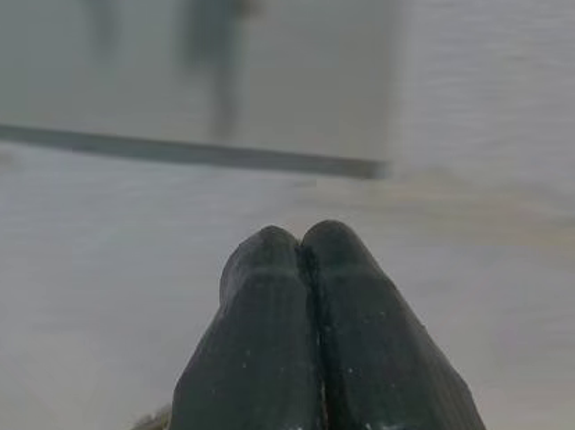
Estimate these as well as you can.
Of pixel (349, 201) and pixel (417, 32), the one sitting further away is pixel (349, 201).
Of the pair pixel (304, 305) and pixel (38, 133), the one farther out is pixel (38, 133).
From pixel (304, 305) to pixel (349, 201) it is 205 mm.
The difference in camera distance, pixel (24, 237) minus pixel (484, 253), is 60 mm.
The range from the camera to pixel (142, 161) is 292 mm.
